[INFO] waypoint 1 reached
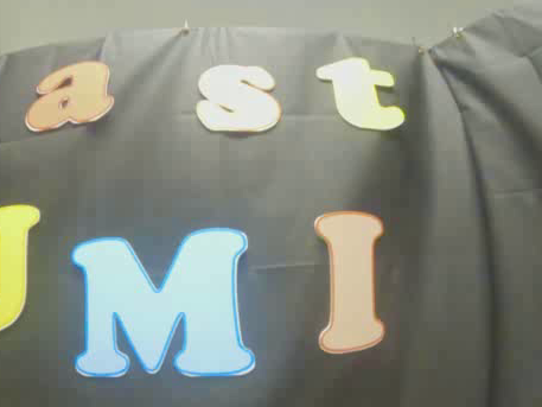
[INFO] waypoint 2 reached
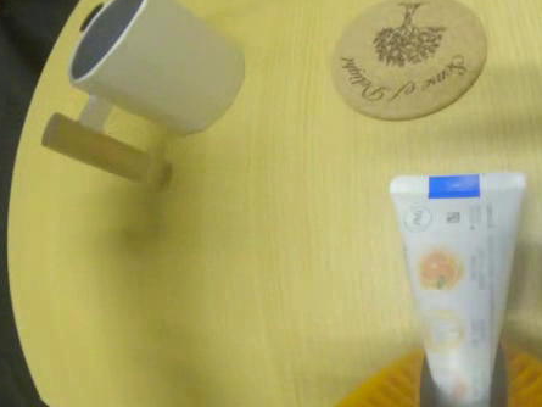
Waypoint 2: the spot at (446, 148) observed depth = 19.2 cm.
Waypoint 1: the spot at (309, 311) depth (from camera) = 66.1 cm.
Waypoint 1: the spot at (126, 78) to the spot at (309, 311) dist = 66.0 cm.
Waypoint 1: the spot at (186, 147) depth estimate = 73.3 cm.
